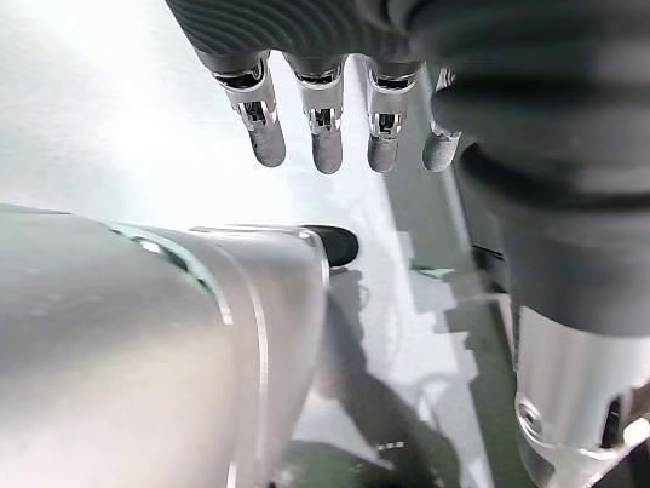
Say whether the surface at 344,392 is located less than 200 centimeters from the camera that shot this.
yes
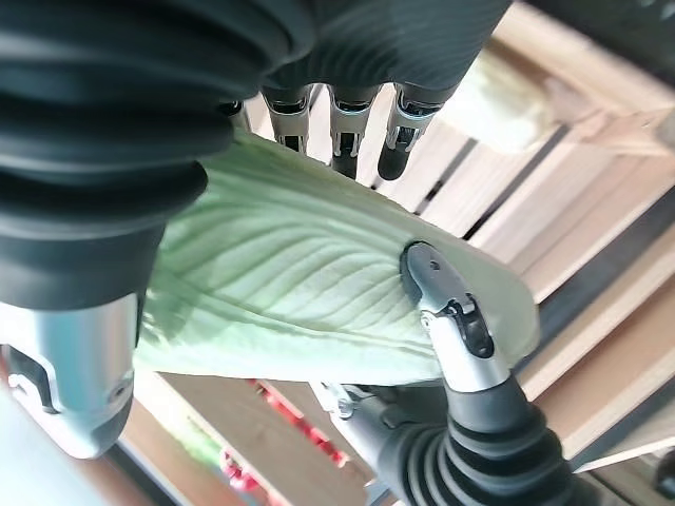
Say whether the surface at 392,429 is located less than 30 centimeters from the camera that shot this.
yes
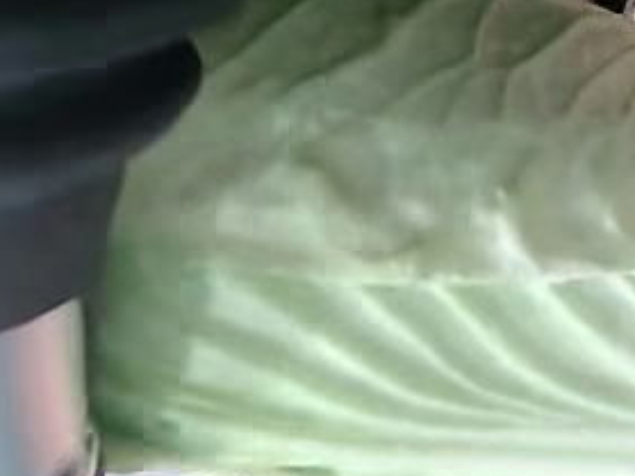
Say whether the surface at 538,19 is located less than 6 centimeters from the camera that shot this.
no
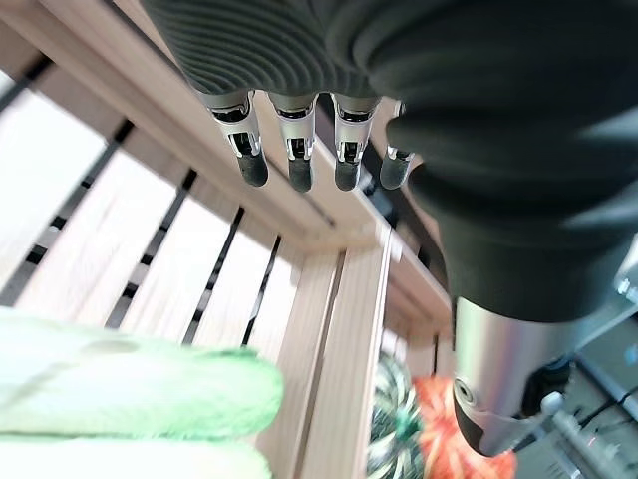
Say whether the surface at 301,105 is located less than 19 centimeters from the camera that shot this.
yes
